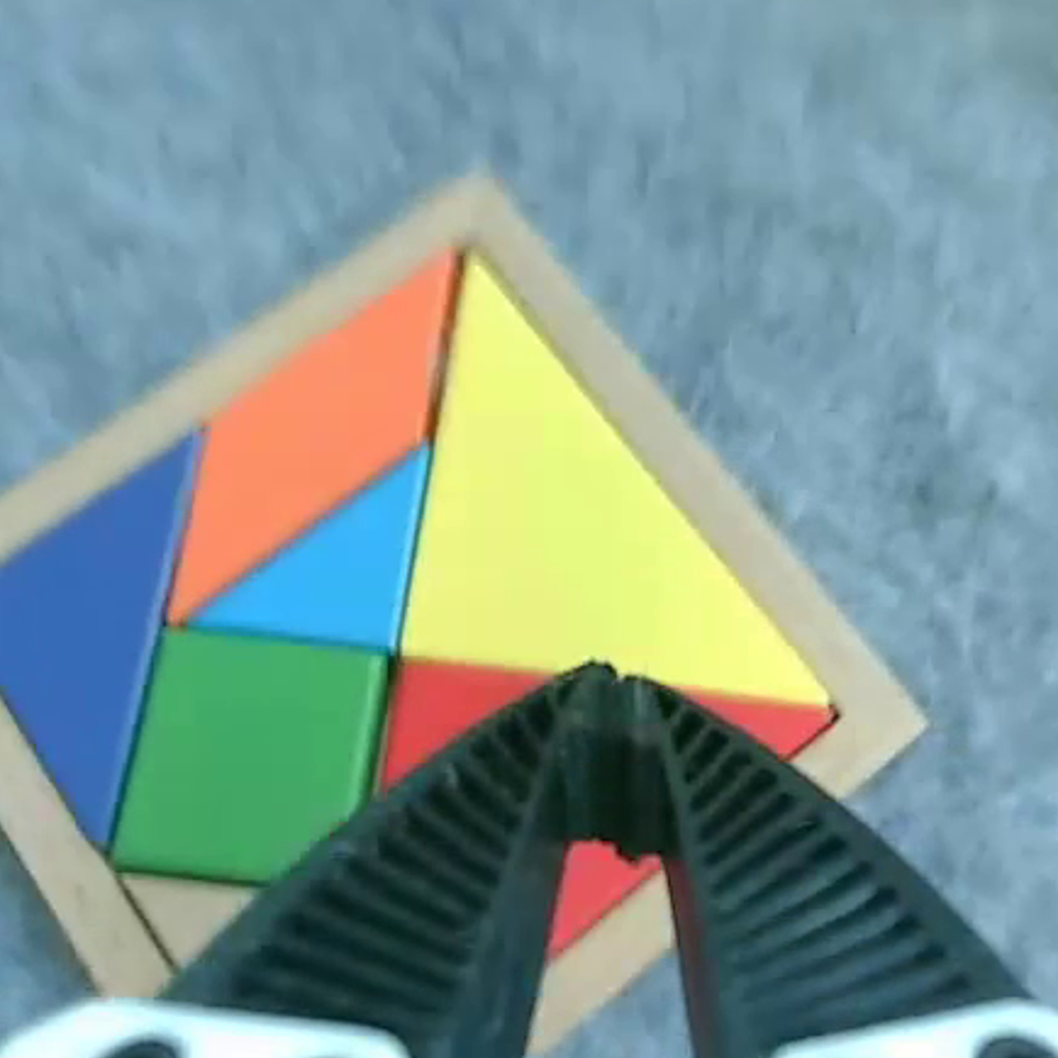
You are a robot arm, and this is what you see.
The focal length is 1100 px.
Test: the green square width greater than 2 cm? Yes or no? yes
